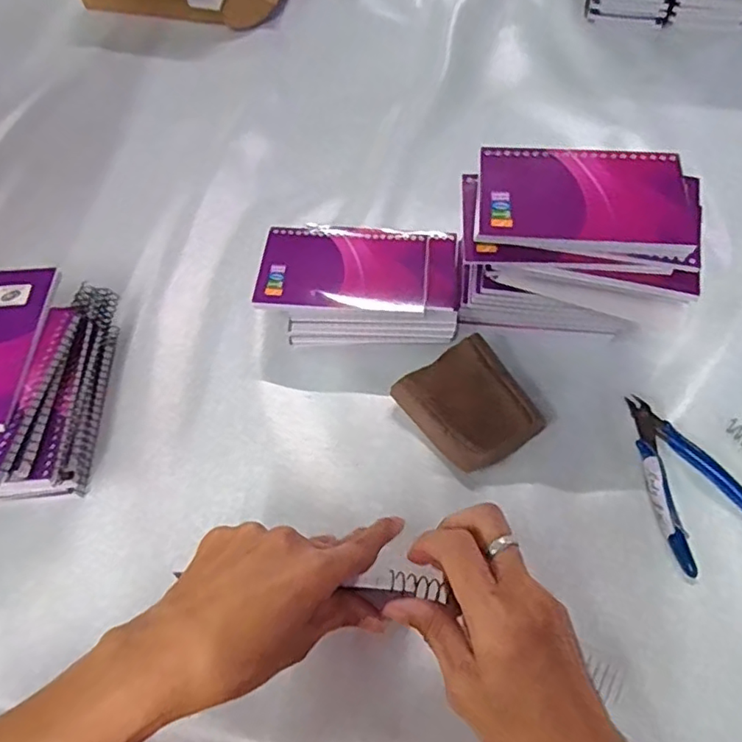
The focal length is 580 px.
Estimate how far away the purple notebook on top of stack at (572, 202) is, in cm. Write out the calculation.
Edge pixels: (476, 201), (692, 209)
Actual span ≈ 13.9 cm
Span in pixels = √((692 - 476)² + (209 - 201)²) = 216 px
Distance = focal length × actual span / span in pixels = 580 × 13.9 / 216 = 37.3 cm
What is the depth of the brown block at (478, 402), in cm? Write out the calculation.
Edge pixels: (434, 361), (508, 457)
Actual span ≈ 9.1 cm
Span in pixels = √((508 - 434)² + (457 - 361)²) = 121 px
Distance = focal length × actual span / span in pixels = 580 × 9.1 / 121 = 43.6 cm
